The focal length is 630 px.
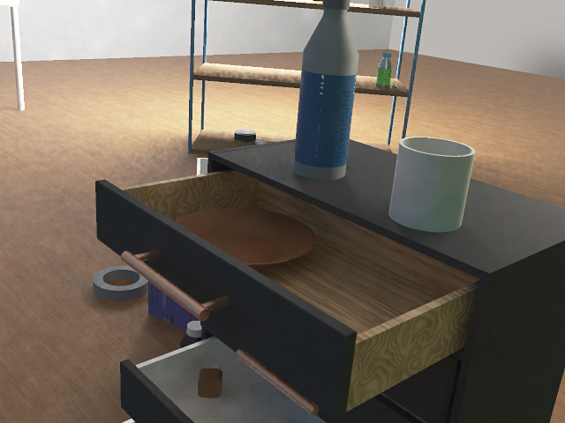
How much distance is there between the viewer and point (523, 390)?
0.67 metres

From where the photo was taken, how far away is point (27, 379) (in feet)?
3.34

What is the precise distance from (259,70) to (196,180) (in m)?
1.73

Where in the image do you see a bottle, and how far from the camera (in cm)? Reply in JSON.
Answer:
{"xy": [327, 96], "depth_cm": 70.1}

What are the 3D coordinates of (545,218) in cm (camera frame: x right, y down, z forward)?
(27.9, 0.7, 67.1)

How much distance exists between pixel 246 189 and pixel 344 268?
206mm

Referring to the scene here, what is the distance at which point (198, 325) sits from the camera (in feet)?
3.32

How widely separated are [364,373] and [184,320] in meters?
0.76

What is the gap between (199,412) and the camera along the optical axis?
0.83 meters

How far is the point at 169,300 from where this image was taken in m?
1.19

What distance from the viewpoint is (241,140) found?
2.44 metres

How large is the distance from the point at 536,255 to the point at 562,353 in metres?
0.20

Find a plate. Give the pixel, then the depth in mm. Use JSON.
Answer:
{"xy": [252, 234], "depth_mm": 761}

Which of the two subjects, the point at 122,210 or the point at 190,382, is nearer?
the point at 122,210

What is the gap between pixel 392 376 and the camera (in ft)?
1.65

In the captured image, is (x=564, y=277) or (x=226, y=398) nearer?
(x=564, y=277)

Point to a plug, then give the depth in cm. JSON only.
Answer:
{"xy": [210, 382], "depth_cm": 85.2}

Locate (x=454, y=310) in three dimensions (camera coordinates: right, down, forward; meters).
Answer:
(0.147, 0.085, 0.538)

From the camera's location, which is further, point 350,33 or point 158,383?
point 158,383

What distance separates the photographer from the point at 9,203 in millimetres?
1722
